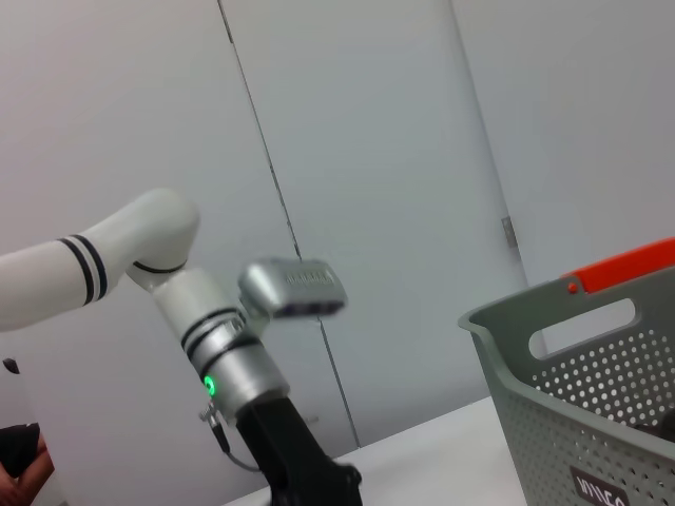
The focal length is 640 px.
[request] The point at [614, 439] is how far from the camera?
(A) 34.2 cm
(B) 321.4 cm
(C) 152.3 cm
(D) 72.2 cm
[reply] A
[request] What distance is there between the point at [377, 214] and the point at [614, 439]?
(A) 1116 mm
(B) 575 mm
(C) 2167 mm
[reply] B
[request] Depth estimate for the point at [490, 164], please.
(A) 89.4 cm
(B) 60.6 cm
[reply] A
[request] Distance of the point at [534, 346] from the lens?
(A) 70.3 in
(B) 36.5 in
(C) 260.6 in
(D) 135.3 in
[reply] B
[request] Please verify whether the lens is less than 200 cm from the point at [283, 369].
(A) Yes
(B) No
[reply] A
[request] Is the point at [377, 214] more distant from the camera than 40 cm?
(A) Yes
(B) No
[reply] A
